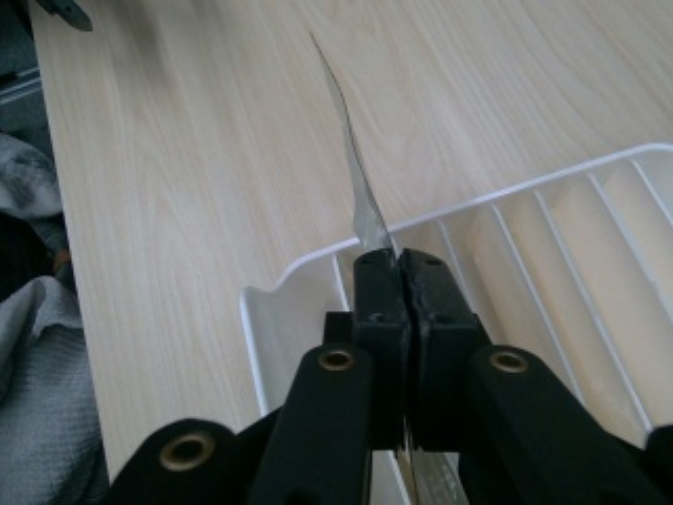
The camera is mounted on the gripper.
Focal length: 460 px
The ribbed tray at (640, 211) sits 240 millimetres from the camera.
The camera depth at the surface at (575, 213) is 248 millimetres.
The surface at (156, 384) lies at roughly 279 millimetres from the camera.
Along the camera's viewing axis, the surface at (19, 339) is 363 millimetres out.
Comparing how far the surface at (251, 344) and the surface at (667, 34) are from the camera, the nearer is the surface at (251, 344).
The distance separating the surface at (97, 232) and the ribbed tray at (640, 211) is roughly 341 millimetres.
